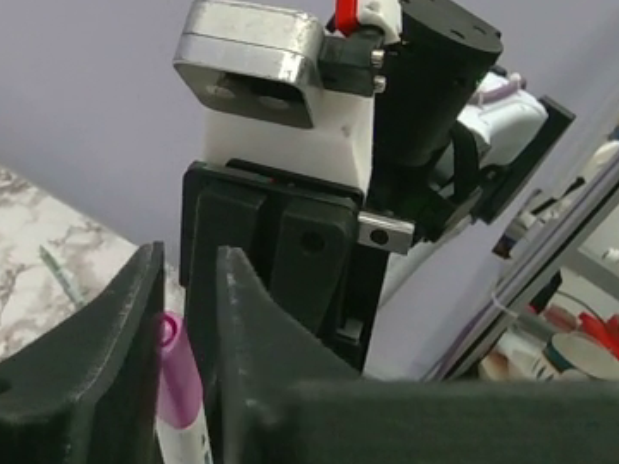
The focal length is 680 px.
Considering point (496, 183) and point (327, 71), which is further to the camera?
point (496, 183)

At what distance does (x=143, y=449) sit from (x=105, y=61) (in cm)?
80.7

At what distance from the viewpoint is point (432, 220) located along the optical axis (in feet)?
1.158

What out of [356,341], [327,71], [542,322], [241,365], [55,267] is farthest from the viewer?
[542,322]

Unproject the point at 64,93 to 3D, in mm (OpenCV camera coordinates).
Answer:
(-321, -181, 841)

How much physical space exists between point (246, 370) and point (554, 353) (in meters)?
1.041

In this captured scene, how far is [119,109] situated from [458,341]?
0.539 meters

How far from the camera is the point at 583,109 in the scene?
0.868 meters

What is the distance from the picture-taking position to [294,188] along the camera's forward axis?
0.736 feet

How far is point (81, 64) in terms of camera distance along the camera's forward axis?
2.707 feet

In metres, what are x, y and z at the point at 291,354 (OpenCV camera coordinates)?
(-0.003, 0.015, 0.087)

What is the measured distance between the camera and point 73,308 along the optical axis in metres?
0.710

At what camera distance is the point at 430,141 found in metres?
0.283

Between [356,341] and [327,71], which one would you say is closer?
[327,71]

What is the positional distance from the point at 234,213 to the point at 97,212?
74.1cm

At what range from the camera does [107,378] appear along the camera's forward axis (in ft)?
0.248

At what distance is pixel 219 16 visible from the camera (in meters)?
0.194

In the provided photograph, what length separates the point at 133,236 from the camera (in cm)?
92.0

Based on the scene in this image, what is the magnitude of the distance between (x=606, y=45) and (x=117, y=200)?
0.643 m

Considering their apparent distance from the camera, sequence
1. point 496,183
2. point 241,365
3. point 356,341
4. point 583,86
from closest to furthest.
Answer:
point 241,365 < point 356,341 < point 496,183 < point 583,86

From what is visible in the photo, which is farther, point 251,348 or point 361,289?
point 361,289

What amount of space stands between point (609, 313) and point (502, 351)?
1.590 feet

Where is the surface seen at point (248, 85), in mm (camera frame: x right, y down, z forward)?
(-18, -44, 199)
